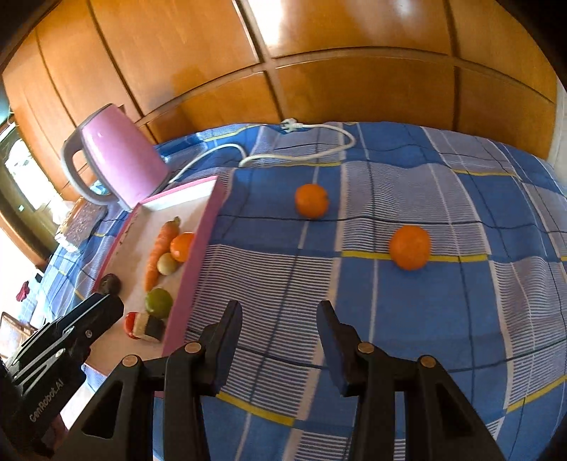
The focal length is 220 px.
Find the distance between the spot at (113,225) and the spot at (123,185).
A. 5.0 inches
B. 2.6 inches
A
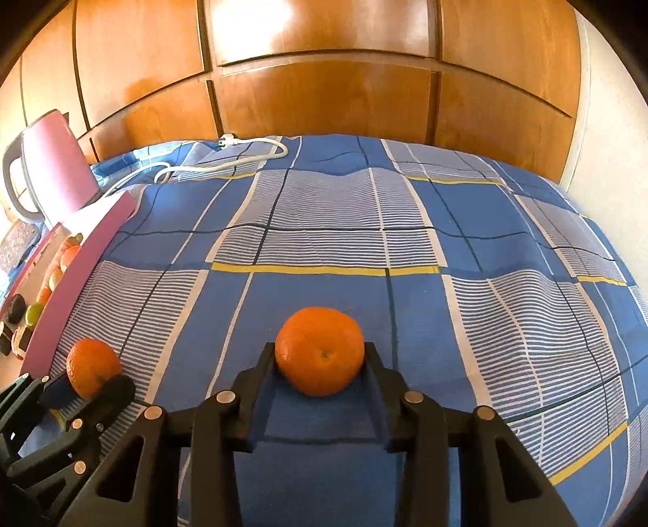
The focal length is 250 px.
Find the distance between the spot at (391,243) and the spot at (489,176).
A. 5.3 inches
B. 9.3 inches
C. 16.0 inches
B
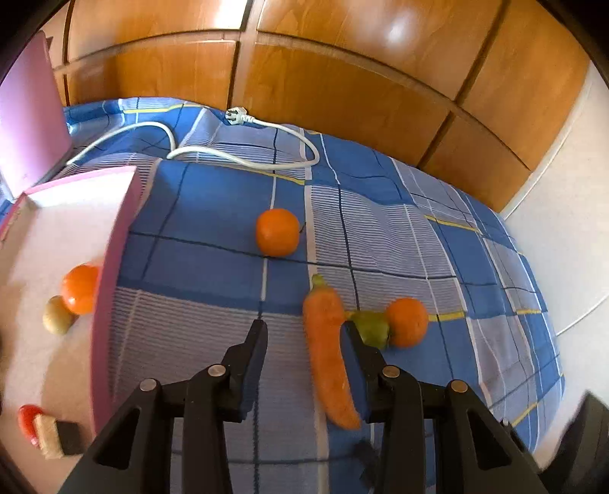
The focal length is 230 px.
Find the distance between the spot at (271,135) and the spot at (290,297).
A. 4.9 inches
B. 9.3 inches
B
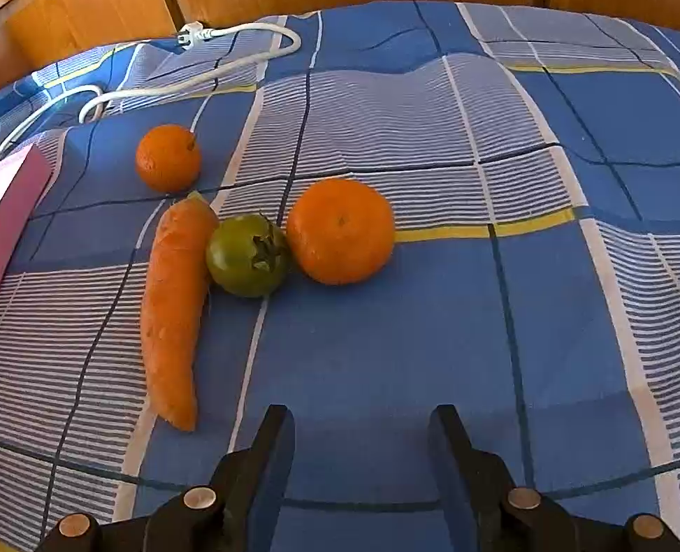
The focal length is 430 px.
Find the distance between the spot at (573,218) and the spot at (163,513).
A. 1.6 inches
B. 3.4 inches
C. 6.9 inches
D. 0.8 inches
C
